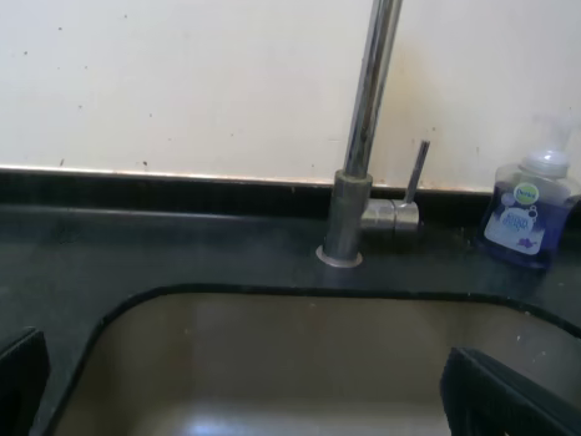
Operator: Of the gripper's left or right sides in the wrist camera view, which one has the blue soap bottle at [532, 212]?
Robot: Right.
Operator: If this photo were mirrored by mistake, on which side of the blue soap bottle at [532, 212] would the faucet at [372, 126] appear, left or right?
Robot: Right.
